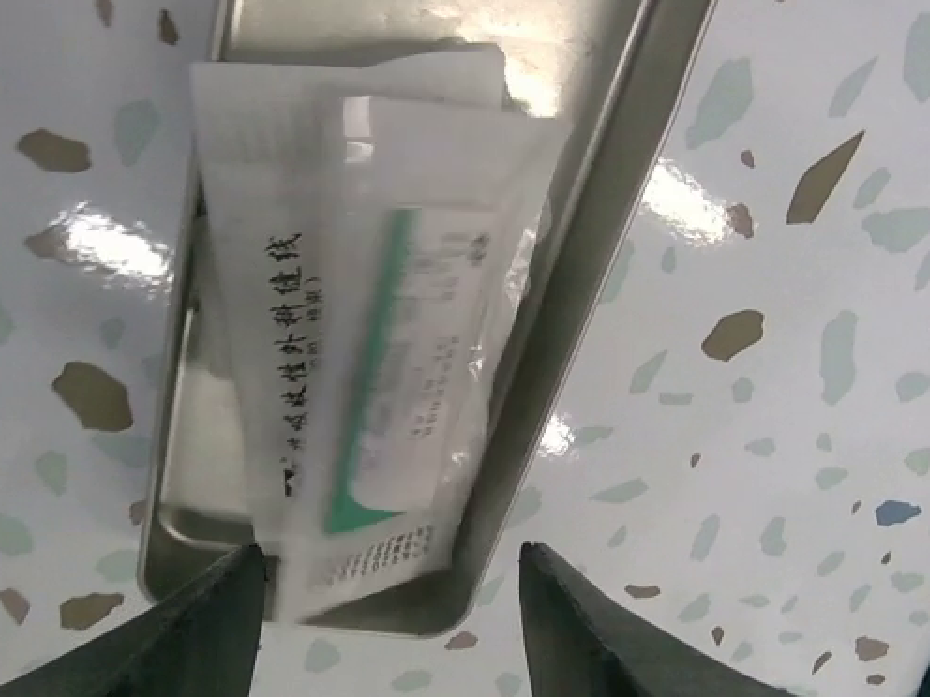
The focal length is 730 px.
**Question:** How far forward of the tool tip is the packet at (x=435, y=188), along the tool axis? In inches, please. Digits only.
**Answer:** 2.2

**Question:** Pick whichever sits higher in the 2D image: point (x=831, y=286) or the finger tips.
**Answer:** point (x=831, y=286)

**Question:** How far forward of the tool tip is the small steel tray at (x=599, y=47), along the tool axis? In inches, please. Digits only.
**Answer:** 3.6

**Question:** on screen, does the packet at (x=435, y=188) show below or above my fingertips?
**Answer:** above

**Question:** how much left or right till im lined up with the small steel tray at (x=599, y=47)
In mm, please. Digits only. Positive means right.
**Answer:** 46

